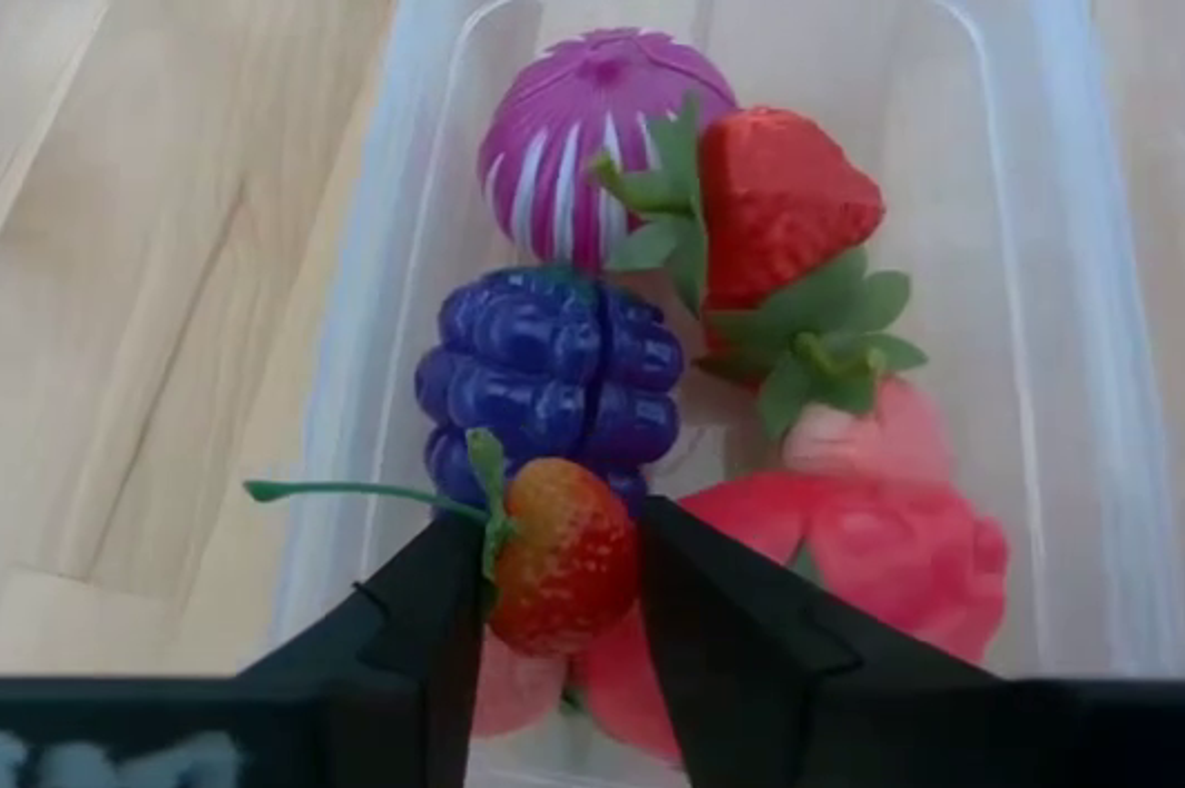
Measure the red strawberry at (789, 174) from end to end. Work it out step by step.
True size ≈ 2.8 cm
Opposite edges: (788, 111), (793, 280)
Apparent size = √((793 - 788)² + (280 - 111)²) = 169 px
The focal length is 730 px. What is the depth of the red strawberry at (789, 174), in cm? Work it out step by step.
Distance = focal length × true size / apparent size = 730 × 2.8 / 169 = 12.1 cm
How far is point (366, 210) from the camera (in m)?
0.184
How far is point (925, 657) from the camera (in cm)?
6.0
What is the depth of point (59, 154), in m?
0.212
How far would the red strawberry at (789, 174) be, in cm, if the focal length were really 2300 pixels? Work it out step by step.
Distance = focal length × true size / apparent size = 2300 × 2.8 / 169 = 38.1 cm
